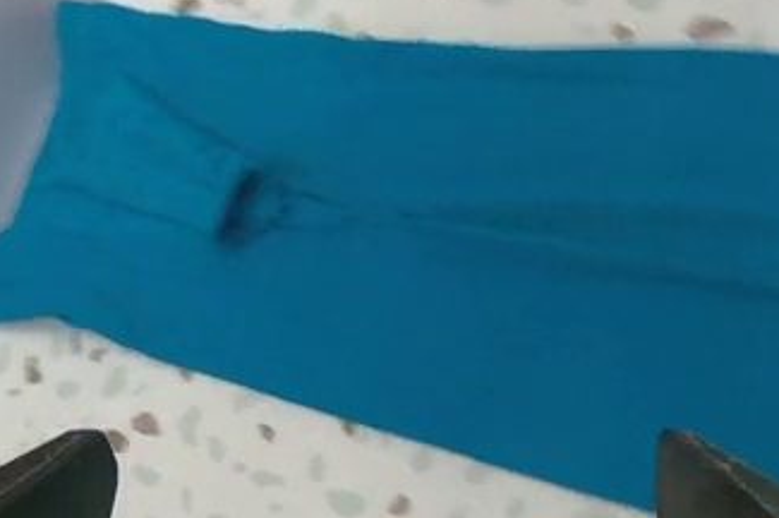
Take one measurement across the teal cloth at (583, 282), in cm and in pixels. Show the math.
Real span ≈ 20.8 cm
Endpoints: (539, 476), (638, 48)
Span in pixels = sqrt((638 - 539)^2 + (476 - 48)^2) = 439 px
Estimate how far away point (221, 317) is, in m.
0.50
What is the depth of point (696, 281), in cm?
40.6
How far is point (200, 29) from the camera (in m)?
0.57
